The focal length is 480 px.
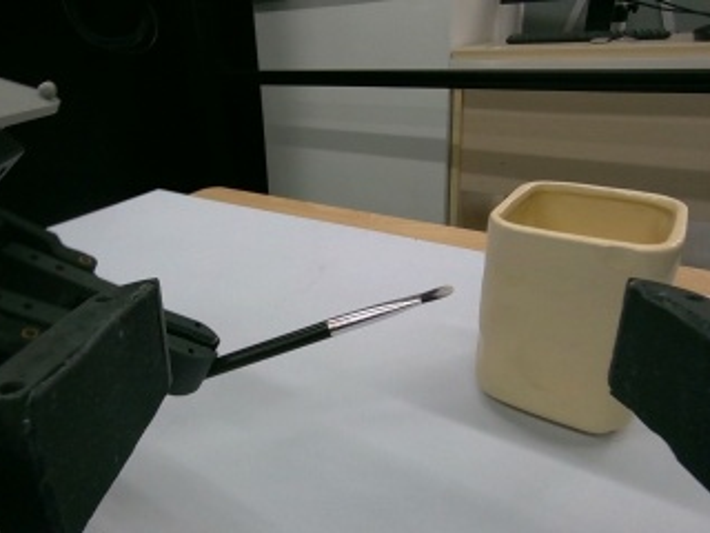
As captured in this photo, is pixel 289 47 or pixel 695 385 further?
pixel 289 47

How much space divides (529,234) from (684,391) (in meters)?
0.145

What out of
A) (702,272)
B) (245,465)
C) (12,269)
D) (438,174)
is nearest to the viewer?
(12,269)

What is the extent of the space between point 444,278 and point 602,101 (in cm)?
109.5

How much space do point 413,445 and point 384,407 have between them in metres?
0.032

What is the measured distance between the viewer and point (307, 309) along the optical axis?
1.230 ft

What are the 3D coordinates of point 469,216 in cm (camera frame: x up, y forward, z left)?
(17.0, 164.9, -38.9)

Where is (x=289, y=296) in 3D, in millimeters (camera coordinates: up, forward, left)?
(-25, 393, 54)

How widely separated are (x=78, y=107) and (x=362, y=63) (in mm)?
851

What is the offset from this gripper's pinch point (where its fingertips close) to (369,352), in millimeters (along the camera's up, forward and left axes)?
(-49, 210, -3)

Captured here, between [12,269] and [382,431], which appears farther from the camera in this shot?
[382,431]

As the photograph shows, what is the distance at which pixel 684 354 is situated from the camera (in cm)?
7.8

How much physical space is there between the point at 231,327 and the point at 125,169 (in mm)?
1317

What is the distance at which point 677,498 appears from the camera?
0.215 m

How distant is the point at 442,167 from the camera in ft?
5.065

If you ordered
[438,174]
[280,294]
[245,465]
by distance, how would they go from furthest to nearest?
[438,174], [280,294], [245,465]

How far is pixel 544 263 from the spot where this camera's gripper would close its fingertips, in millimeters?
131

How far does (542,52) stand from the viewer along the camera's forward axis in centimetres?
124.0

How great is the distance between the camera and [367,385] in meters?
0.292

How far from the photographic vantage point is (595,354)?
219mm

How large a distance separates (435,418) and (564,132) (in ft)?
4.174

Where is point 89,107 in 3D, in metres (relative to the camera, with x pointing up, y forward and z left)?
(0.450, 1.345, 0.753)

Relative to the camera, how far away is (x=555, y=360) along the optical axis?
232 millimetres

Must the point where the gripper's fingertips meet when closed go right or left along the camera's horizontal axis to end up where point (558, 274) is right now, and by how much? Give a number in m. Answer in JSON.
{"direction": "right", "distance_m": 0.083}

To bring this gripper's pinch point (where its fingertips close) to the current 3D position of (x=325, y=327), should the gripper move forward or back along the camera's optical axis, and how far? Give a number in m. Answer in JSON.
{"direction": "forward", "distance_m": 0.090}

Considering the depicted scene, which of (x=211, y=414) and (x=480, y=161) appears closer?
(x=211, y=414)

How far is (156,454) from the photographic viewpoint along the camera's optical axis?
9.77 inches
